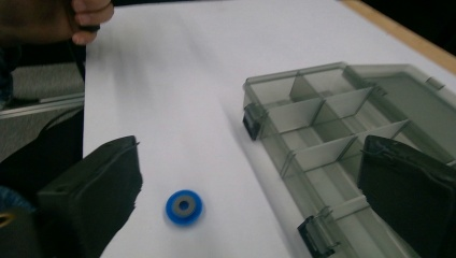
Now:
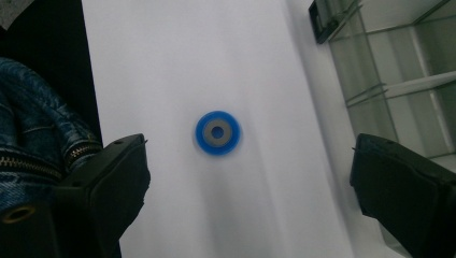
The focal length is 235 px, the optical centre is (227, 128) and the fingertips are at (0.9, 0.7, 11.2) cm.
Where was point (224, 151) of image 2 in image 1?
[189, 219]
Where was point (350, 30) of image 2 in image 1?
[269, 130]
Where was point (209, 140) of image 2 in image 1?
[177, 212]
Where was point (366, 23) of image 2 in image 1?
[279, 126]
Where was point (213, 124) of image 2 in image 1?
[180, 199]
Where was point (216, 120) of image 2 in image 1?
[182, 196]
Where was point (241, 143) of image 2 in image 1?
[203, 214]
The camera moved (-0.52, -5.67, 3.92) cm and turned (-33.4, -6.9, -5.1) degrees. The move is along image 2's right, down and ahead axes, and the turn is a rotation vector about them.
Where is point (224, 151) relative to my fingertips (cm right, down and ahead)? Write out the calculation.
In image 1: (189, 219)
Lens distortion: small
Without the rotation = (189, 219) rotated by (33.4, 6.9, 5.1) degrees = (218, 75)
Shift in y = 75 - 151 = -76 px
Pixels from centre = 75 - 128 = -53 px
Depth = (focal length * move down - pixels from centre * move ahead) / shift = (235 * (-5.67) - (-53) * 3.92) / (-76) = (-1332.45 - (-207.76)) / (-76) = -1124.69 / (-76) = 14.8 cm
Right of the camera = (x - centre x) * depth / focal length = (224 - 227) * 14.8 / 235 = -0.2 cm
Down from the camera = (y - centre y) * depth / focal length = (151 - 128) * 14.8 / 235 = 1.4 cm
From the fingertips = (right, down, depth) - fingertips = (-0.2, 1.4, 14.8) - (0.9, 0.7, 11.2) = (-1.1, 0.7, 3.6) cm
Is that point where the fingertips would close? no
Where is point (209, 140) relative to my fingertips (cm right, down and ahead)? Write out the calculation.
In image 1: (177, 212)
Lens distortion: small
Without the rotation = (177, 212) rotated by (33.4, 6.9, 5.1) degrees = (207, 67)
Shift in y = 67 - 140 = -73 px
Pixels from centre = 67 - 128 = -61 px
Depth = (focal length * move down - pixels from centre * move ahead) / shift = (235 * (-5.67) - (-61) * 3.92) / (-73) = (-1332.45 - (-239.12)) / (-73) = -1093.33 / (-73) = 15.0 cm
Right of the camera = (x - centre x) * depth / focal length = (209 - 227) * 15.0 / 235 = -1.1 cm
Down from the camera = (y - centre y) * depth / focal length = (140 - 128) * 15.0 / 235 = 0.8 cm
From the fingertips = (right, down, depth) - fingertips = (-1.1, 0.8, 15.0) - (0.9, 0.7, 11.2) = (-2.0, 0.1, 3.8) cm
Is that point where the fingertips would close? no
